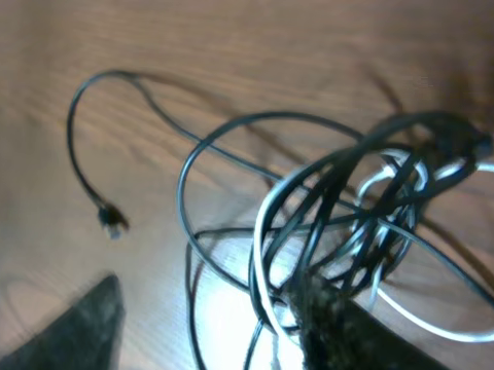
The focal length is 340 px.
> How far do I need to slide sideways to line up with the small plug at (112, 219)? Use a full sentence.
To be in line with the small plug at (112, 219), the fingertips should slide 0.089 m to the left.
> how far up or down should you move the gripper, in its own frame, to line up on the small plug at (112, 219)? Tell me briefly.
Move 0.098 m down.
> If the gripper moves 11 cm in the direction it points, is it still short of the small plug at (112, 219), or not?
Yes.
